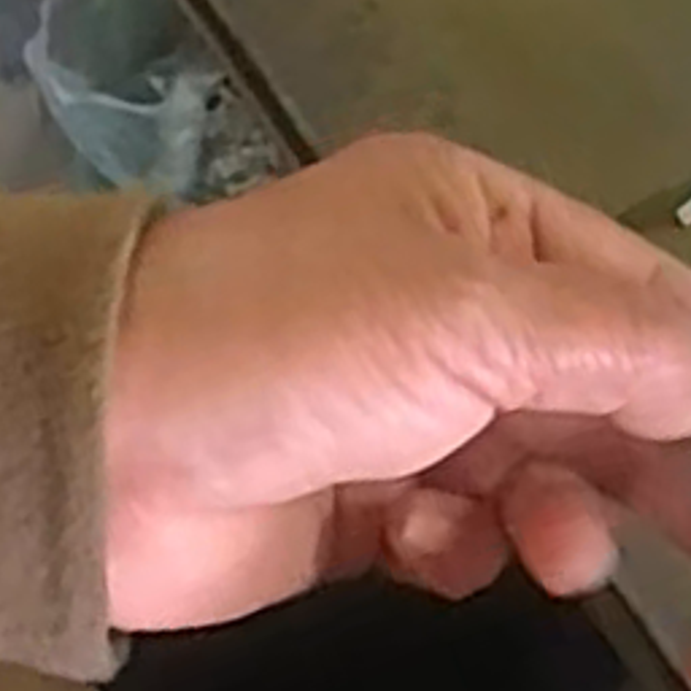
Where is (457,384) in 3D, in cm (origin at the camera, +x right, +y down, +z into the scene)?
(1.6, 0.6, 24.4)

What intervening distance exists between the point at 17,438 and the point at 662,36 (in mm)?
221

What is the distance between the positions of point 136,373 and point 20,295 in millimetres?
20

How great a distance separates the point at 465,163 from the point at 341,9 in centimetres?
13.4

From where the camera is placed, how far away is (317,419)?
0.239 m

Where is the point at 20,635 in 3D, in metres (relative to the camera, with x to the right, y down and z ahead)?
(-0.048, 0.042, 0.248)

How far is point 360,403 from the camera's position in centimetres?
23.9

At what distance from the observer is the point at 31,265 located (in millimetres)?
237

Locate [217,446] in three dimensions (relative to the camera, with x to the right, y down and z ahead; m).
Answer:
(-0.018, 0.014, 0.239)

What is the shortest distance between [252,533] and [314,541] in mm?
27

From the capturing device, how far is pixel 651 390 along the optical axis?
255mm

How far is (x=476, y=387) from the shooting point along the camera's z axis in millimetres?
245

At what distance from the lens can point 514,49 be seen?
0.394 metres

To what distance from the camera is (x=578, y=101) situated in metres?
0.390

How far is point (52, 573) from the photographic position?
0.239 meters

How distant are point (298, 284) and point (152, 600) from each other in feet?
0.174

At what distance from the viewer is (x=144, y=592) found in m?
0.253
